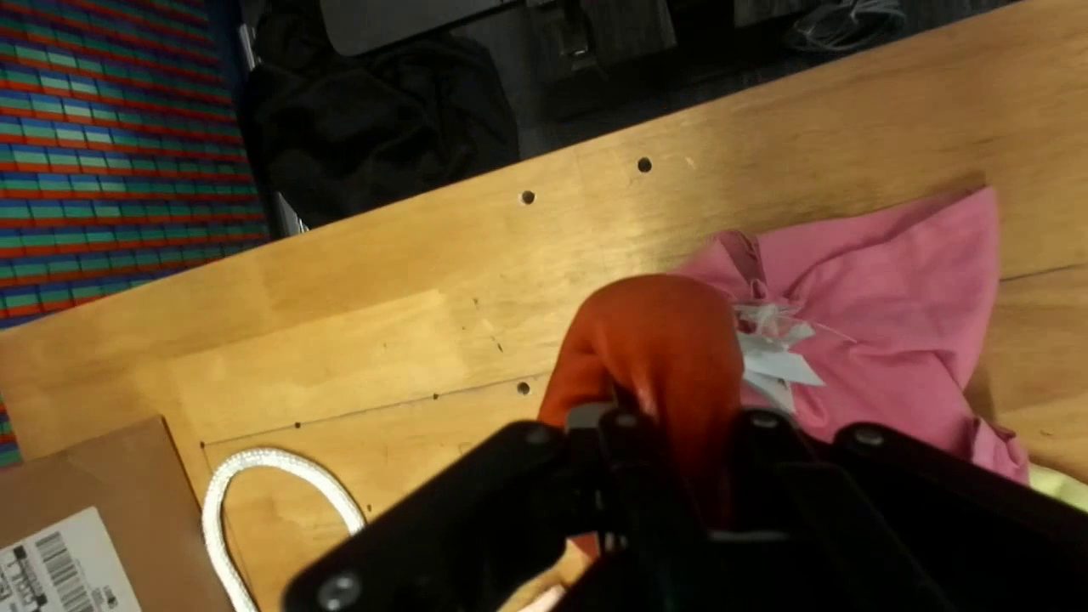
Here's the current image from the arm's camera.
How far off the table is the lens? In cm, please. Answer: 40.4 cm.
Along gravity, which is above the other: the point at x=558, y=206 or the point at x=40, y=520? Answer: The point at x=40, y=520.
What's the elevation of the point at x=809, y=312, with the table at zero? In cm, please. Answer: 2.9 cm.
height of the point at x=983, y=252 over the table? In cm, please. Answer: 3.5 cm.
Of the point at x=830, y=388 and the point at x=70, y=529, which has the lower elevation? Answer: The point at x=830, y=388.
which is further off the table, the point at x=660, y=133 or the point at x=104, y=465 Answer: The point at x=104, y=465.
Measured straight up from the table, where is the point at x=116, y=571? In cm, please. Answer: 8.8 cm.
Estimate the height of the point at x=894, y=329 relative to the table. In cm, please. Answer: 4.0 cm.
